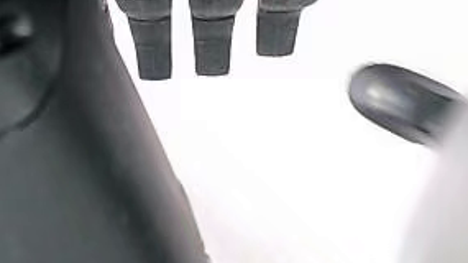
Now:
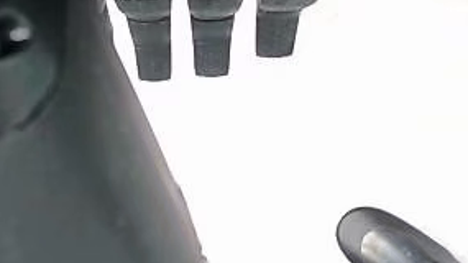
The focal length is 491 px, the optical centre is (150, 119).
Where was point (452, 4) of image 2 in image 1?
out of view
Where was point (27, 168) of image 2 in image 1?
on the gripper
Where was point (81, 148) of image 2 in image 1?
on the gripper
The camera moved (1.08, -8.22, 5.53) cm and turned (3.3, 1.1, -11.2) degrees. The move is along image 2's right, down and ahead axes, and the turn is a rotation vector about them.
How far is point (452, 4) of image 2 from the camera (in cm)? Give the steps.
In image 1: out of view, so can't triangulate
Estimated depth ≈ 50.2 cm
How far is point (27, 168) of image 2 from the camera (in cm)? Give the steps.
In image 1: it moves with the camera, so can't triangulate
Estimated depth ≈ 6.4 cm
